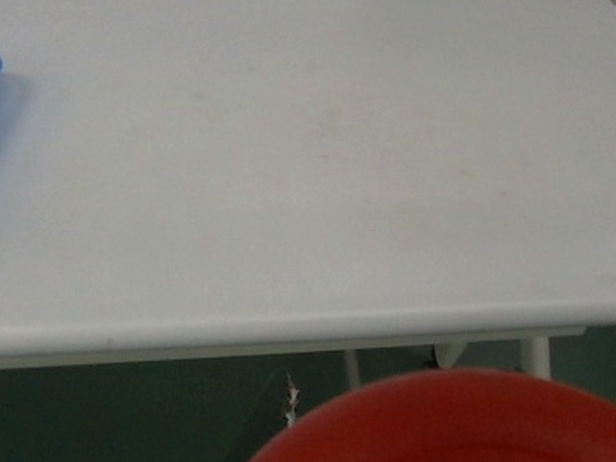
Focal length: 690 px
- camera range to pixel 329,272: 44 cm.
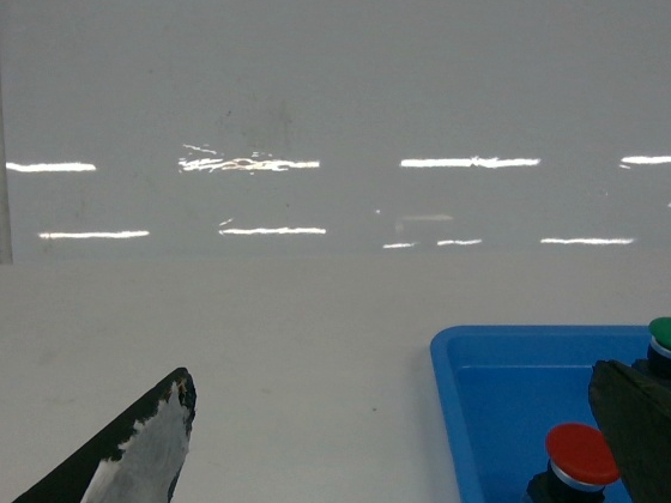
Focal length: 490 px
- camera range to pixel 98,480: 7 cm.
